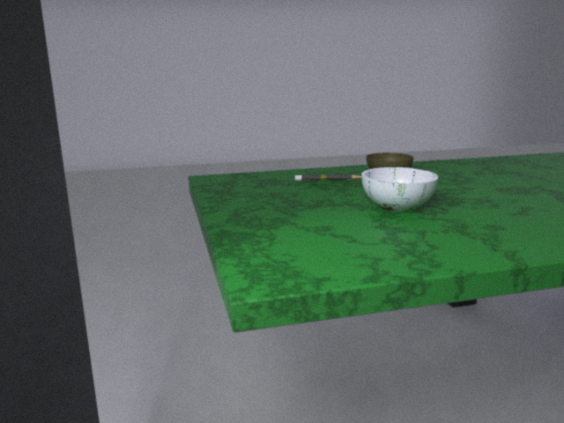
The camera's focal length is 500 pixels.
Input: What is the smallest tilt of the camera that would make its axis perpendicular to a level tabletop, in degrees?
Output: Around 73 degrees
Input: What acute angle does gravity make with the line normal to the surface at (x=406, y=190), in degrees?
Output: Around 81 degrees
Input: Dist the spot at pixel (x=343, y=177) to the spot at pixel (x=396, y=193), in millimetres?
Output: Around 216mm
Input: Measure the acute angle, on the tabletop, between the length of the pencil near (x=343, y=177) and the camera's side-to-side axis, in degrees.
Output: Around 1 degree
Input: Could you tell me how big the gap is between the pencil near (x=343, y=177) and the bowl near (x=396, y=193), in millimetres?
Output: Around 122mm
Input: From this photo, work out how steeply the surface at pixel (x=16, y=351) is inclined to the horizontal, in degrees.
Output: Around 90 degrees
